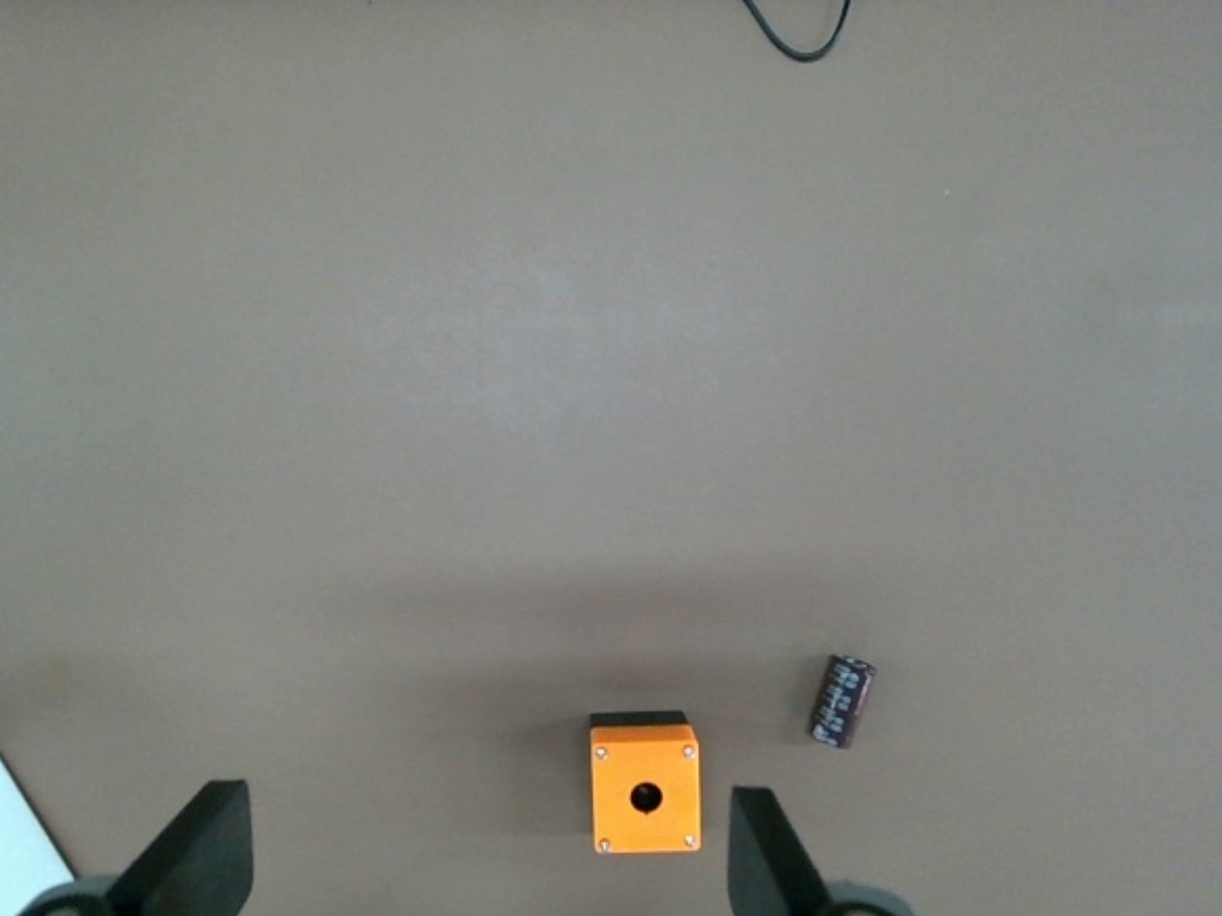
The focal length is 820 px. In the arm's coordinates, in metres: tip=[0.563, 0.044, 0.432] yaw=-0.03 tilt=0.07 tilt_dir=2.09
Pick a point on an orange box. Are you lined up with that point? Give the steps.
Orange box: pixel (646, 754)
Where the gripper would land: (553, 556)
Offset right in the picture ≈ 0.063 m
Offset up in the picture ≈ -0.129 m
Picture right, in the arm's axes = (cos(yaw), sin(yaw)) = (cos(-0.03), sin(-0.03)) = (1.000, -0.030)
Picture up, in the arm's axes = (-sin(yaw), cos(yaw)) = (0.030, 1.000)
Move = offset right × picture right + offset up × picture up = 0.063 × (1.000, -0.030) + (-0.129) × (0.030, 1.000) = (0.059, -0.131) m
Goal = tip + move = (0.563, 0.044) + (0.059, -0.131) = (0.622, -0.087) m
Distance to move = √(0.059² + (-0.131)²) = 0.144 m
Lined up (within 0.02 m)? 0.144 ≥ 0.02, so no
